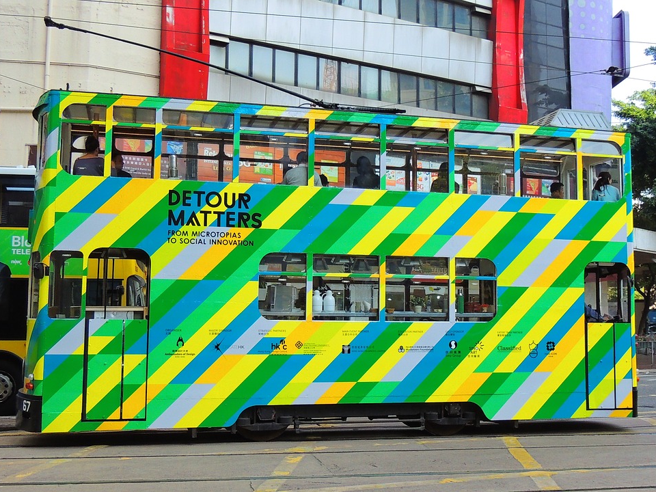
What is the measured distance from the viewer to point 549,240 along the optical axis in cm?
1072

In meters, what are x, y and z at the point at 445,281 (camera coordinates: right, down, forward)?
(1.53, 0.46, 10.34)

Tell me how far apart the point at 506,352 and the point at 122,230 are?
17.0 ft

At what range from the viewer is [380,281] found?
1010 centimetres

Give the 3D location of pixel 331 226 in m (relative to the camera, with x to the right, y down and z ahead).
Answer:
(0.04, -0.25, 10.03)

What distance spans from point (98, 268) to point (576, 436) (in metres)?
6.50

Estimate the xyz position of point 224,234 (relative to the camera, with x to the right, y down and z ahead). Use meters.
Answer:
(-1.28, -0.14, 9.82)

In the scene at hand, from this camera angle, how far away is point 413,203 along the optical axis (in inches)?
405

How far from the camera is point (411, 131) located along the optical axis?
10378 mm

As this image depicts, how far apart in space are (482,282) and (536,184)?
5.19 feet

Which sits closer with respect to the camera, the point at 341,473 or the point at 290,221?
the point at 341,473

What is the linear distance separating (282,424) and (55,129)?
4.51 m

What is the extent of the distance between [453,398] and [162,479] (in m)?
4.23

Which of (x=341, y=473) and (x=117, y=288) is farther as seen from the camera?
(x=117, y=288)

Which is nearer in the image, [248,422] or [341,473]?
[341,473]

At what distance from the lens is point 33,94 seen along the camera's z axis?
72.8 ft

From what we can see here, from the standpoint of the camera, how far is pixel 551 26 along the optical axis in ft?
104

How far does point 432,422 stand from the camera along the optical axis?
10533mm

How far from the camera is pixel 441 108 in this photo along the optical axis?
2859cm

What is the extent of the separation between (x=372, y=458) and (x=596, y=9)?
94.3 ft

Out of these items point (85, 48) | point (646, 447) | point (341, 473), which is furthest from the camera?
point (85, 48)

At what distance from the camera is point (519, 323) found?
10.5 meters

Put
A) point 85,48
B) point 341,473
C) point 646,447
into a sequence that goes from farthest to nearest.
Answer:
point 85,48
point 646,447
point 341,473
